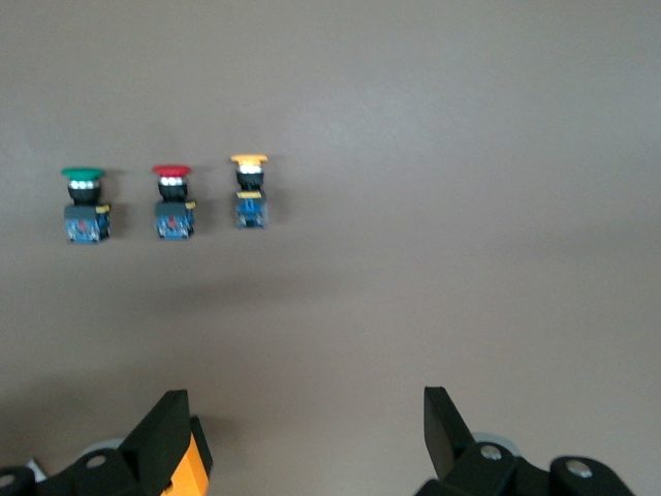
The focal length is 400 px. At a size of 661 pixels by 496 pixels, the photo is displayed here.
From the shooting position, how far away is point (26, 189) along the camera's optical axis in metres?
0.433

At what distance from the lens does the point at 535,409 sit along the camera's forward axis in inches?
21.49

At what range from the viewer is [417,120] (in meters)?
0.451

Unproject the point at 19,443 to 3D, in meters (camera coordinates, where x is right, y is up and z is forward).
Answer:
(-0.391, -0.242, 0.495)

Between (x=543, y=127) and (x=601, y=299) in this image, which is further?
(x=601, y=299)

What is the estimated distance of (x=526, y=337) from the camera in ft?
1.708

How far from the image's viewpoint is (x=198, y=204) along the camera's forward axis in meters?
0.452

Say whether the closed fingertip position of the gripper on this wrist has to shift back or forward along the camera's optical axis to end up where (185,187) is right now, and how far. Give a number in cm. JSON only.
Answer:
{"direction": "forward", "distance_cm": 26.4}

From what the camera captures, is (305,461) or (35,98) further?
(305,461)

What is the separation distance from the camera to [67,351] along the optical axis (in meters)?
0.476

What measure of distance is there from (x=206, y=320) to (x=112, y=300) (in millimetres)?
111

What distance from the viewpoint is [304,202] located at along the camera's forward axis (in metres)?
0.461

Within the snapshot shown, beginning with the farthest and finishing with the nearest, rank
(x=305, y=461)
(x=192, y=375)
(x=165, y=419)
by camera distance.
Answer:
1. (x=305, y=461)
2. (x=192, y=375)
3. (x=165, y=419)

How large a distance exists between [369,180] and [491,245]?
17.2cm

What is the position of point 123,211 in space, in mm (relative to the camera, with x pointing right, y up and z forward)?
(-236, 43, 447)

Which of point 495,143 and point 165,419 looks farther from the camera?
point 495,143

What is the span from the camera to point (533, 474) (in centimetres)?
10.2

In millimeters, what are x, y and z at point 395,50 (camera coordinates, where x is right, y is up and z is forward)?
(68, 217, 433)

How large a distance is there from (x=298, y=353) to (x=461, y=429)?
39.9 centimetres

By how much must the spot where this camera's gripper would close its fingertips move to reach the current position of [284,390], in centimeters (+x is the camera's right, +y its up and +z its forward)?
(-5.1, -12.0, 34.6)

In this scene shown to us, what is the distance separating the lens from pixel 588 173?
47.9 centimetres

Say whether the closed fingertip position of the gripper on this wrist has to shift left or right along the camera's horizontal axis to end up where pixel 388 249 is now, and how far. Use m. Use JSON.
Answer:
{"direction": "right", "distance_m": 0.078}

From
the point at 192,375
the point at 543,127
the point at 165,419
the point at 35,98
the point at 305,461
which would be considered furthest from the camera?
the point at 305,461

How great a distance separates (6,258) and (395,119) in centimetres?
46.6

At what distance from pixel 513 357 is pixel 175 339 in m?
0.434

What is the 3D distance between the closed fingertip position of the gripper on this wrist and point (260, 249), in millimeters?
320

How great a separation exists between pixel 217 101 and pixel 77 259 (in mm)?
241
